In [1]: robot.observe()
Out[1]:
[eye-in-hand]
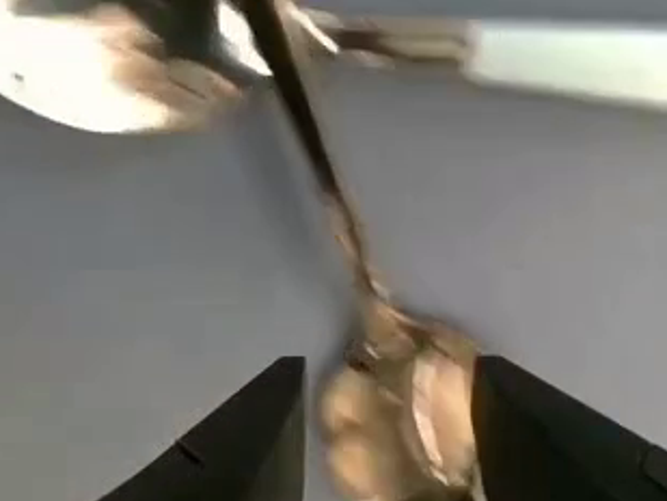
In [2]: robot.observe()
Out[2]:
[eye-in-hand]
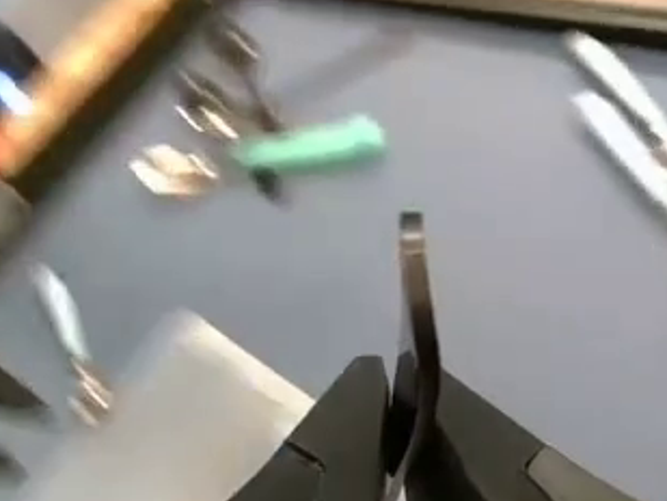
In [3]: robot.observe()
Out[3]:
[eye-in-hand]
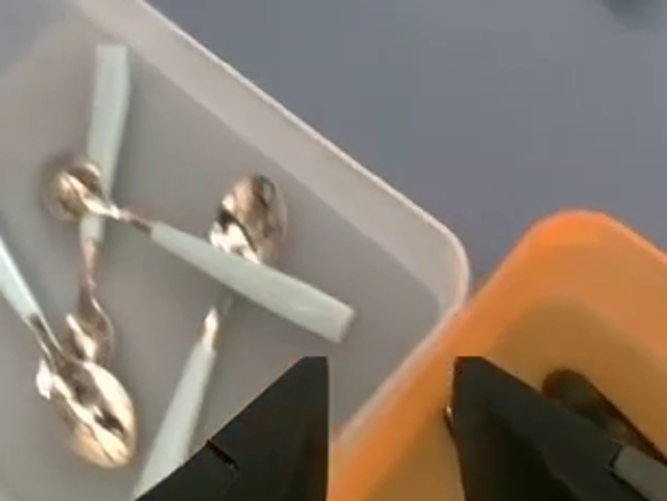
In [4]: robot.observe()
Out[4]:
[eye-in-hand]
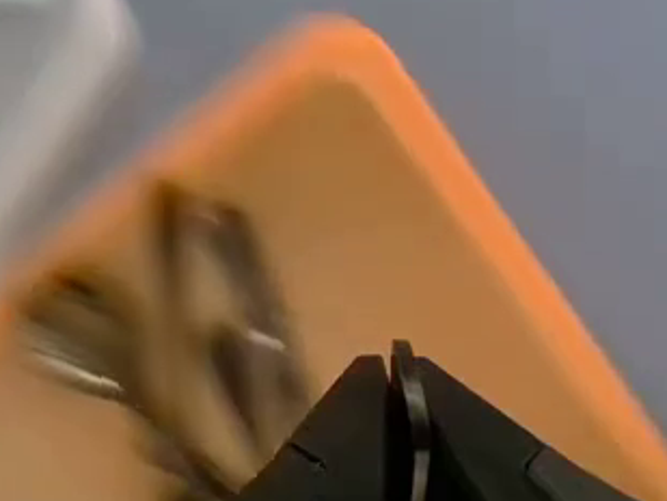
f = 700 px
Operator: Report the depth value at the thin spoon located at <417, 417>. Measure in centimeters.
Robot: I'd estimate 8.8 cm.
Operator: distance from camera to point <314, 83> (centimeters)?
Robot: Around 25.2 cm.
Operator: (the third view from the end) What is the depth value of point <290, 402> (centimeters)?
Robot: About 38.2 cm from the camera.
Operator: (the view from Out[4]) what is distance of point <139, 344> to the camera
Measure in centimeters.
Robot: It's 27.2 cm away.
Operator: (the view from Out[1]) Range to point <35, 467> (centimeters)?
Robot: I'd say 13.1 cm.
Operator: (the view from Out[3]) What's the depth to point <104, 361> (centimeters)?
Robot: 27.6 cm.
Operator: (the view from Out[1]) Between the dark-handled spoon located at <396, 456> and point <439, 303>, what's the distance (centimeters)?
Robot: Approximately 3.1 cm.
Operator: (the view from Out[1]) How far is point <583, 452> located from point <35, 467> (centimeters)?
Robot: approx 10.3 cm
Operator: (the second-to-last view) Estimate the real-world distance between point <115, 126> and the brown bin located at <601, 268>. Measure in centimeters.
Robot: That's roughly 20.4 cm.
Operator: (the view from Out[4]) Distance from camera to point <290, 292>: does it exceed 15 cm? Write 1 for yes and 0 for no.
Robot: 1
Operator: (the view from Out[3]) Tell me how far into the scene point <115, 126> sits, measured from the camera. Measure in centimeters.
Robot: Roughly 30.1 cm from the viewpoint.
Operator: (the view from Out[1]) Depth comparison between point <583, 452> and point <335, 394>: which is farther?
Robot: Point <335, 394> is farther.
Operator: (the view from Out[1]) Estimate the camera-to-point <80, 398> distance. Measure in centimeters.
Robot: The depth is 12.6 cm.
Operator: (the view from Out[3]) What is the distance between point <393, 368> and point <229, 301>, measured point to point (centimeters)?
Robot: I'd say 6.9 cm.
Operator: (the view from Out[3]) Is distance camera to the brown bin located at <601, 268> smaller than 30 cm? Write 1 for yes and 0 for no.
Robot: 1
